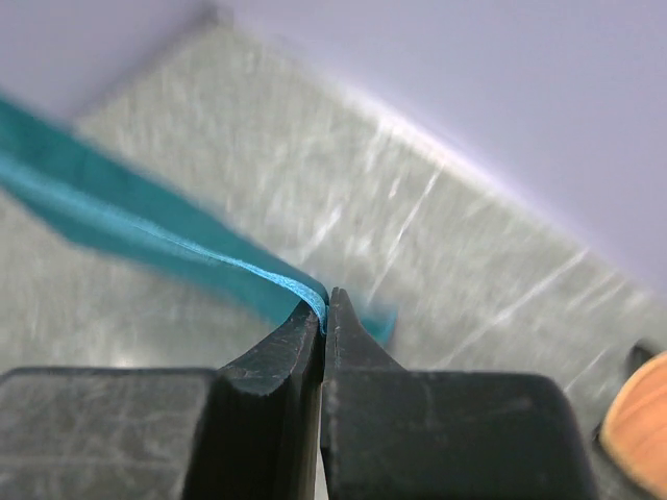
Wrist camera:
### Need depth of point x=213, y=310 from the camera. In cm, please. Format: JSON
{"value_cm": 55.5}

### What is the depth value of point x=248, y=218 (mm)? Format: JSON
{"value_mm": 608}

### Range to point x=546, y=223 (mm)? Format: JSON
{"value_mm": 589}

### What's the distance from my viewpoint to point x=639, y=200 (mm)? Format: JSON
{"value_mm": 480}

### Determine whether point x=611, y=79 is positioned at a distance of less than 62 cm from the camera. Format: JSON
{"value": true}

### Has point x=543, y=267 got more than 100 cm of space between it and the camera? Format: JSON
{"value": false}

